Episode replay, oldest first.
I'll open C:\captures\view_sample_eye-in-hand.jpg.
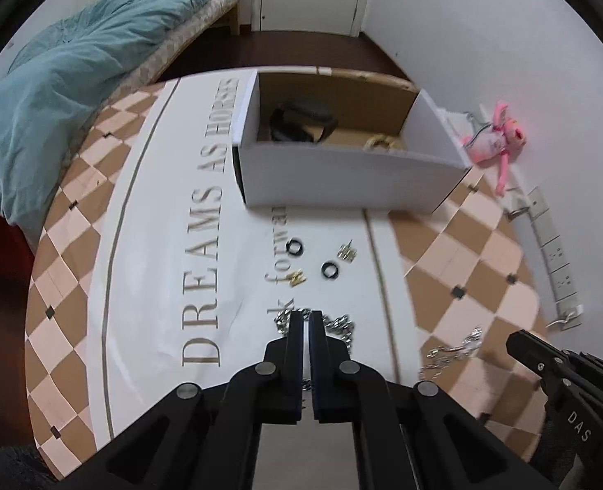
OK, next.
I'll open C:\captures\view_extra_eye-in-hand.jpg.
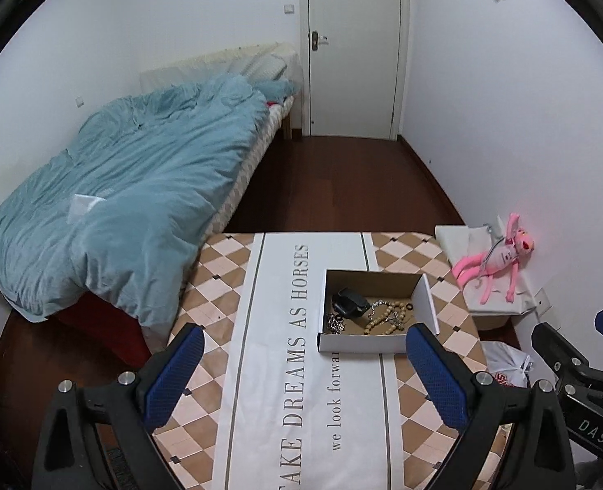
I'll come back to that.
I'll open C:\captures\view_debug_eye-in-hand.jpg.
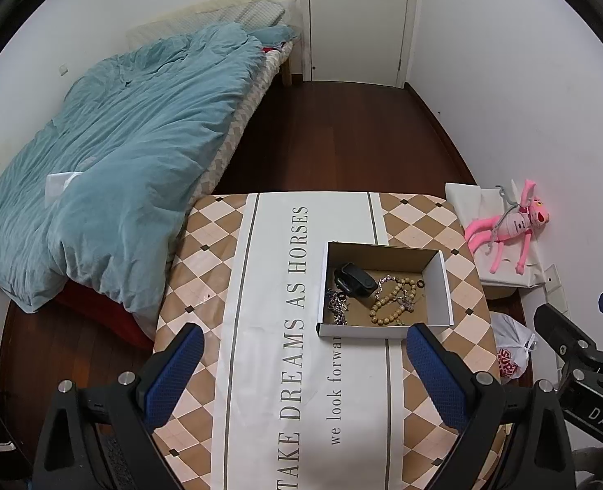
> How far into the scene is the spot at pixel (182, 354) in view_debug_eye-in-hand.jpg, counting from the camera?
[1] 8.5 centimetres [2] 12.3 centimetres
[1] 8.5 centimetres
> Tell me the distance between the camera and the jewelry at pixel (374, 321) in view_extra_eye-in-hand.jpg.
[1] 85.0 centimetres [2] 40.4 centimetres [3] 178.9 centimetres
[2] 40.4 centimetres
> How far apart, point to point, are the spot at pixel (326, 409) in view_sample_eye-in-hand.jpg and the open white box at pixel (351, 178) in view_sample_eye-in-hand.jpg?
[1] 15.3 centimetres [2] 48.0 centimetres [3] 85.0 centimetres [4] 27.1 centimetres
[1] 15.3 centimetres
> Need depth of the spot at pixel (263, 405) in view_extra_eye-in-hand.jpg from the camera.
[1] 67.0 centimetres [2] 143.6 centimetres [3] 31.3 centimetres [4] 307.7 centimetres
[3] 31.3 centimetres
